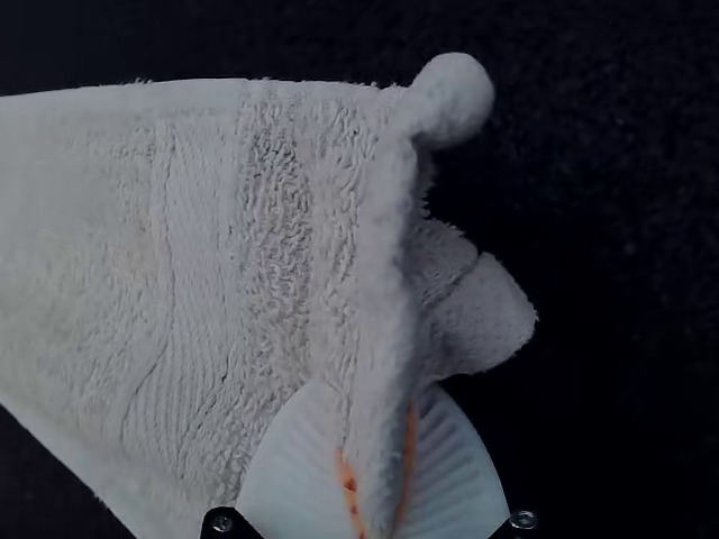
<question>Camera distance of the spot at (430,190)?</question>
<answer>12.4 centimetres</answer>
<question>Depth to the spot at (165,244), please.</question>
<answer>15.2 centimetres</answer>
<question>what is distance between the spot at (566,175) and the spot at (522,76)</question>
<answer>2.4 centimetres</answer>
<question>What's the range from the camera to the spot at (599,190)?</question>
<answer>10.8 centimetres</answer>
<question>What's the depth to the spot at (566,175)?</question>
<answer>11.1 centimetres</answer>
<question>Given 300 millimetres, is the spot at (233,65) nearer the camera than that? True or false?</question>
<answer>true</answer>
